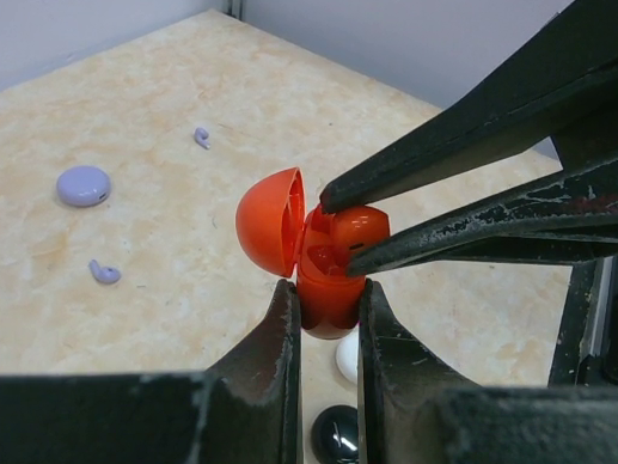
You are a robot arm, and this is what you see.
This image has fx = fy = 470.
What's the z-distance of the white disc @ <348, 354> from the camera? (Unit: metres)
About 0.39 m.
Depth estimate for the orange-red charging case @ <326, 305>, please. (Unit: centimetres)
13 cm from the camera.
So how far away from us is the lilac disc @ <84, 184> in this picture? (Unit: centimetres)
48 cm, roughly.
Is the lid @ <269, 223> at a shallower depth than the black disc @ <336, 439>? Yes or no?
Yes.
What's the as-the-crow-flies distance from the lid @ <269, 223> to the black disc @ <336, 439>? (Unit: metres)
~0.26 m
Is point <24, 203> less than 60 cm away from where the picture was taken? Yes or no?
Yes.
